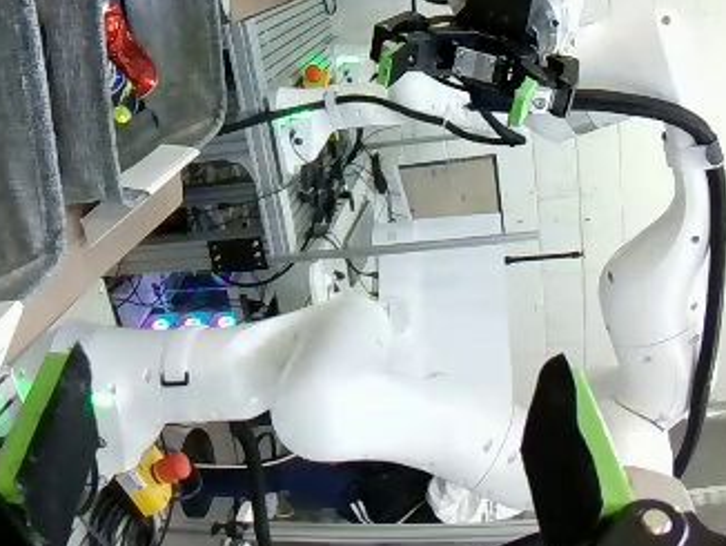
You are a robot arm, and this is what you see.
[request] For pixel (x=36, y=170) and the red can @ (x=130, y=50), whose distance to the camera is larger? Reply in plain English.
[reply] The red can @ (x=130, y=50) is further away.
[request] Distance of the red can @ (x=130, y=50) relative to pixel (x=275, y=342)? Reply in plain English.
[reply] I'd say 13.4 inches.
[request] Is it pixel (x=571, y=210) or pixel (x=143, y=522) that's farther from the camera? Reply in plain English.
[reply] I'd go with pixel (x=571, y=210).
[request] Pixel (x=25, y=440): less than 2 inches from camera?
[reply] No
